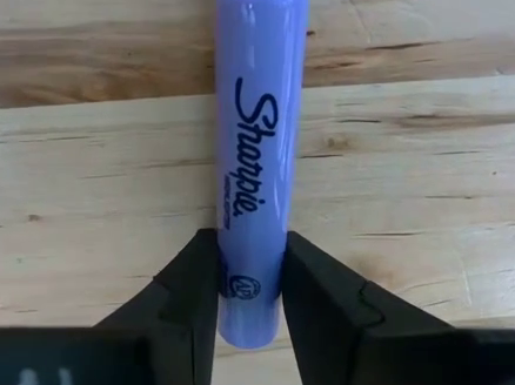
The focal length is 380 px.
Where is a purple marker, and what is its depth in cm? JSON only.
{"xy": [260, 147], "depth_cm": 6.7}
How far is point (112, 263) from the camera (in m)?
0.08
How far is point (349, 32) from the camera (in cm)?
6.2
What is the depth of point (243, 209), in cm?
7.3
